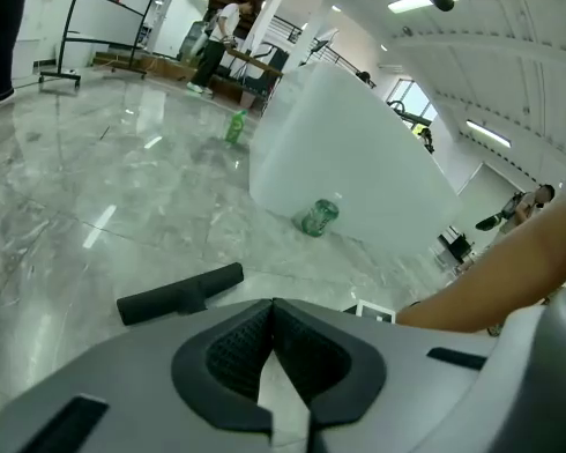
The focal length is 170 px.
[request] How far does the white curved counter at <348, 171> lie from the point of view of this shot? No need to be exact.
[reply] 65 cm
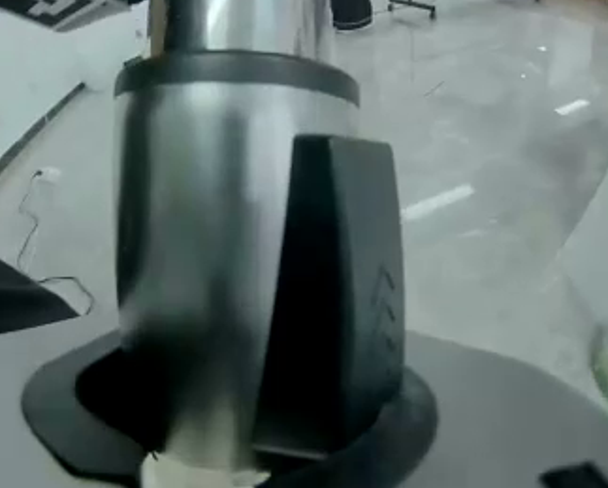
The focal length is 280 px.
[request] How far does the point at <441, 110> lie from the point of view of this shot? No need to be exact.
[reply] 94 cm
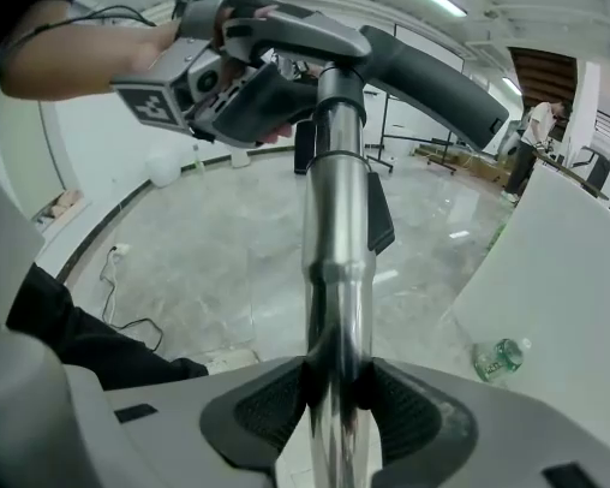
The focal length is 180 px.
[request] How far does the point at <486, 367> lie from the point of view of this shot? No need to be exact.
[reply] 30 cm
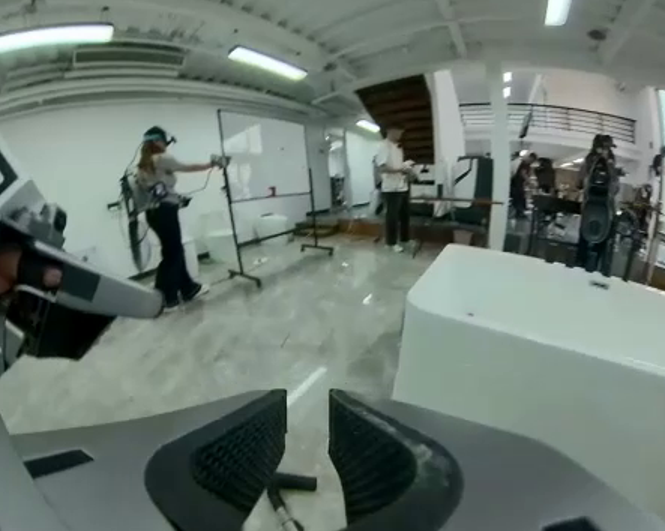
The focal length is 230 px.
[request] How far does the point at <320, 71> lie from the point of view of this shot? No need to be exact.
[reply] 295 cm
